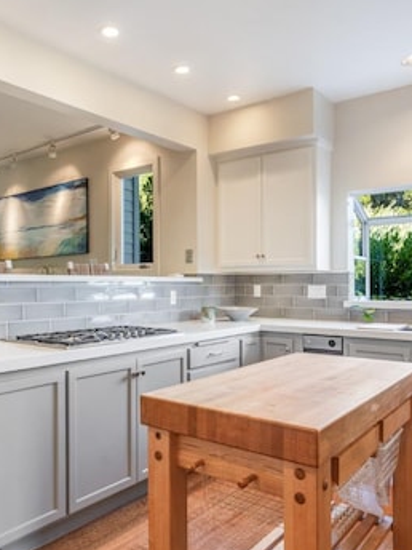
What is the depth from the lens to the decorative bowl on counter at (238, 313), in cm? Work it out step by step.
Edge pixels: (218, 310), (258, 310)
True size across the view ≈ 32.2 cm
Size in the image = 258 − 218 = 40 px
Focal length ≈ 480 px
Distance = focal length × true size / size in the image = 480 × 32.2 / 40 = 386.4 cm
